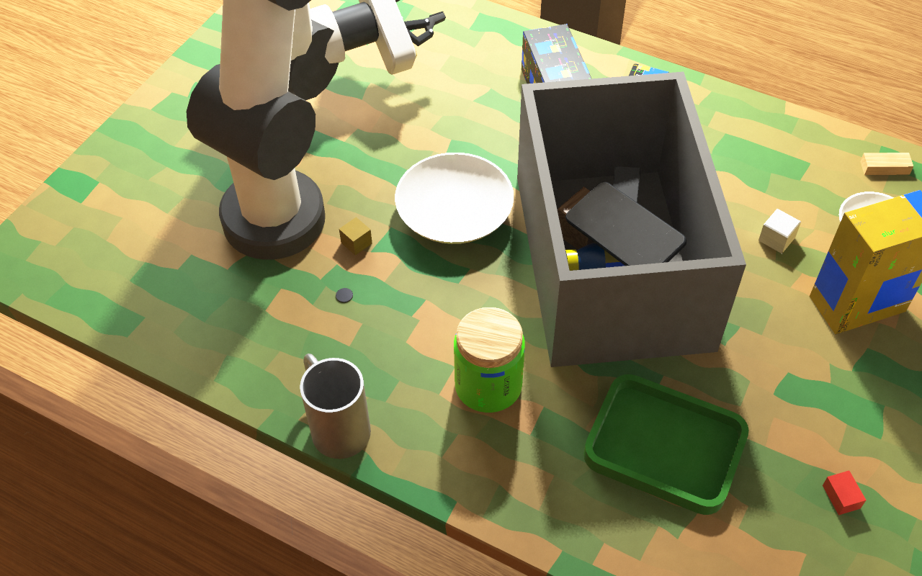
[request] Does the gap between the lens and the coin at [344, 295] exceed 3 feet? Reply YES or NO.
[reply] YES
[request] Does the gap between the lens and the block at [887, 163] exceed 10 feet? Reply YES or NO.
[reply] NO
[request] Does the gap between the lens and the phone at [624, 227] exceed 2 feet? Reply YES or NO.
[reply] YES
[request] Does the gap between the lens and the point at [508, 307] exceed 6.3 feet? Reply YES or NO.
[reply] NO
[request] Does the gap between the lens and the point at [116, 96] exceed 20 feet? Reply YES or NO.
[reply] NO
[request] Does the gap between the lens and the bowl at [454, 197] exceed 12 feet? Reply YES or NO.
[reply] NO
[request] Quick one: depth of the point at [565, 101] (feet)? Reply in plain English.
[reply] In this image, the depth of the point at [565, 101] is roughly 4.4 feet.
